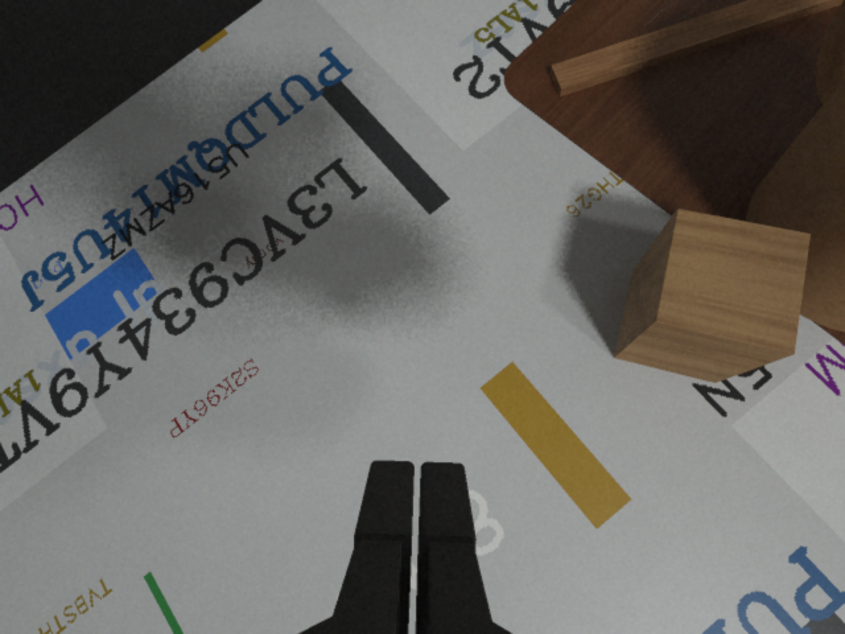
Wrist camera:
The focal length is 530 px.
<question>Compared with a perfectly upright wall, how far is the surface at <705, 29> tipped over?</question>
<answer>90 degrees</answer>
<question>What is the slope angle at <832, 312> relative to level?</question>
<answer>87 degrees</answer>
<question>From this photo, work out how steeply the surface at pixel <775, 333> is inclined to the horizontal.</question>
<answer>0 degrees</answer>
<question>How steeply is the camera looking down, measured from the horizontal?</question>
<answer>73 degrees</answer>
